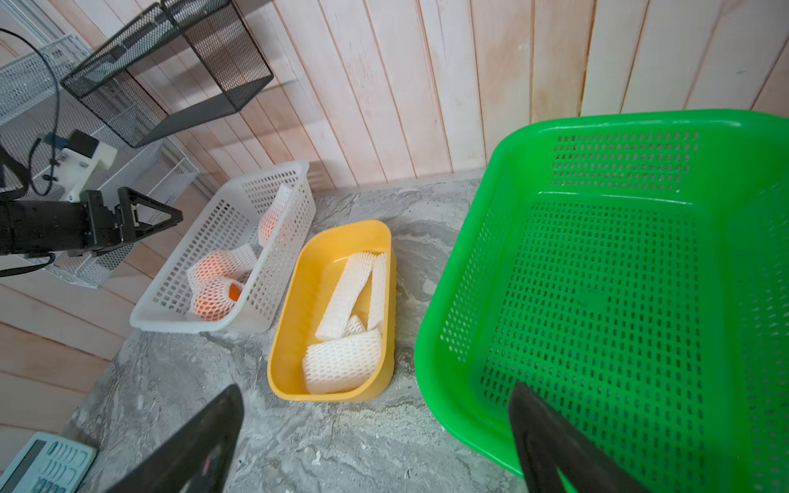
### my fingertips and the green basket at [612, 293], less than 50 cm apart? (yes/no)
Yes.

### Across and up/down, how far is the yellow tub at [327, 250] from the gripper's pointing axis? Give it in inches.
3.7 in to the left / 5.5 in down.

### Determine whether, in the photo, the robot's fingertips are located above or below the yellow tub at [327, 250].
Below.

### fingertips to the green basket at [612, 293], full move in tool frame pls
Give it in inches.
10.2 in to the right / 3.8 in down / 7.5 in forward.

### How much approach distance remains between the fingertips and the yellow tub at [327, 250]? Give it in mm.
About 366 mm.

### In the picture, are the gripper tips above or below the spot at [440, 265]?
Below.

